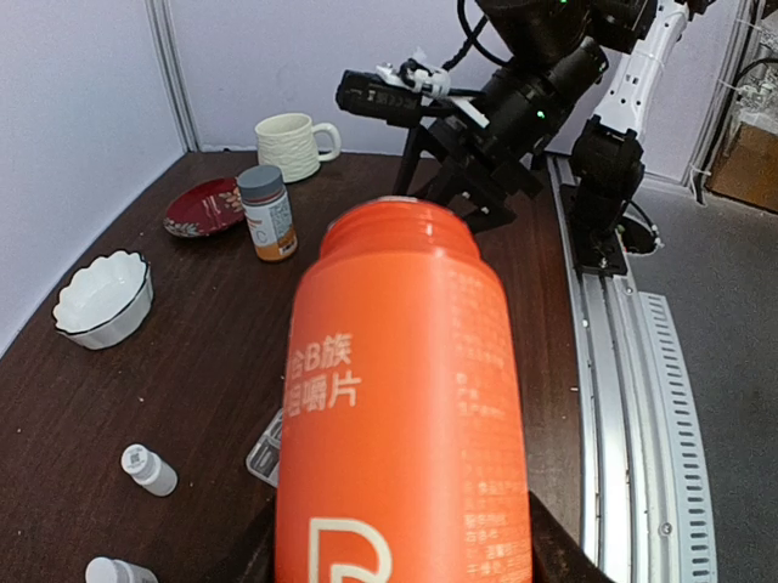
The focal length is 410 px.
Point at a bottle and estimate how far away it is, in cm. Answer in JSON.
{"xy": [404, 479], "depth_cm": 5.7}
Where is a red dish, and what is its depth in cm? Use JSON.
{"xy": [209, 209], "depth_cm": 55.7}
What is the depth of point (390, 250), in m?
0.078
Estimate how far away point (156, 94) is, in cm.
63.3
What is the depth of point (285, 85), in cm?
66.3
